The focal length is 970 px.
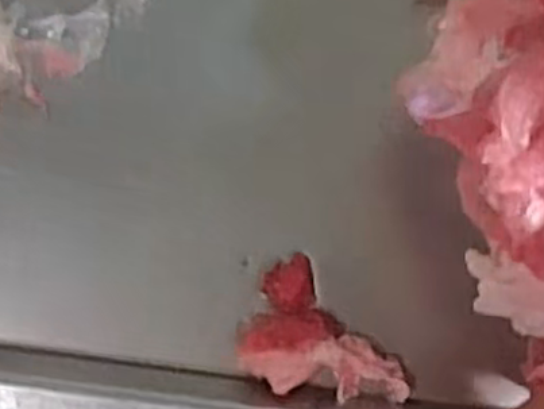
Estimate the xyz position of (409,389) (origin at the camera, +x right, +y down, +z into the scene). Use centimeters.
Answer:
(7.5, 10.1, 52.0)

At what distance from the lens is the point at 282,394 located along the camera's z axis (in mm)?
518

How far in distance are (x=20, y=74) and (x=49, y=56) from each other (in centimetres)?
1.9

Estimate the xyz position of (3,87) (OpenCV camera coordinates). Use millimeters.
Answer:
(-149, -64, 554)

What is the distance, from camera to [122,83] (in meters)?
0.56

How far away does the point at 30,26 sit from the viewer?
0.56 metres

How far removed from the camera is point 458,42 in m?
0.43

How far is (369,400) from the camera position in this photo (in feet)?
1.72

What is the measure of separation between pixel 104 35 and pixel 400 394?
0.846 ft

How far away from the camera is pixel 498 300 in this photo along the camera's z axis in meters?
0.43

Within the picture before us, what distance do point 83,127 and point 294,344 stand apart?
173mm

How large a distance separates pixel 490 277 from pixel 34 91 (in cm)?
28.1

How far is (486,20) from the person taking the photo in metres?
0.42

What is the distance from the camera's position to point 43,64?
55.5cm

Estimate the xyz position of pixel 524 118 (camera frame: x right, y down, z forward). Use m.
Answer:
(0.099, -0.034, 0.380)

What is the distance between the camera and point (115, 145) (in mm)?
556
